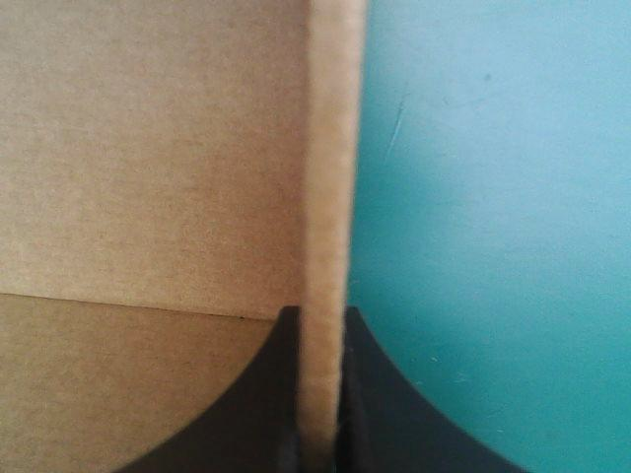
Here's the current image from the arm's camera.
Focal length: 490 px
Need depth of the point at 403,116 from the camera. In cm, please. Close to 21 cm.
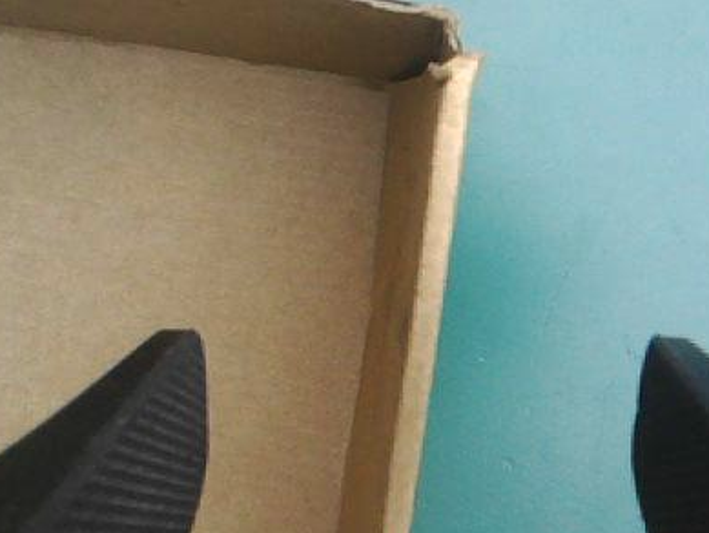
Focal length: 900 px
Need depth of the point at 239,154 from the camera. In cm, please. Close to 25 cm.
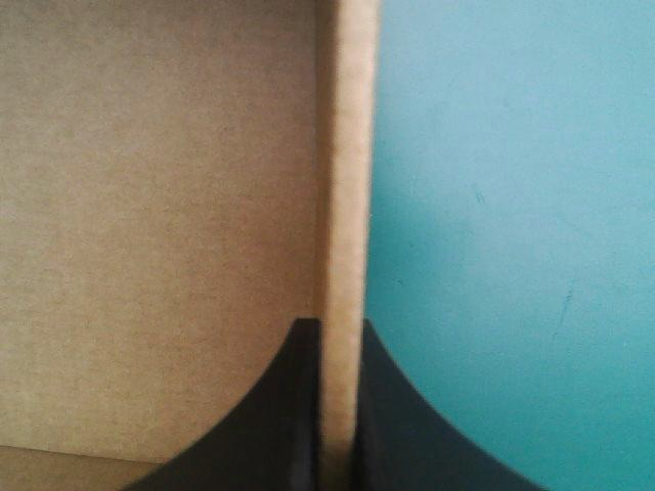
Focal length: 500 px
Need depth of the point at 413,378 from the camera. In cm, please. Close to 21 cm.
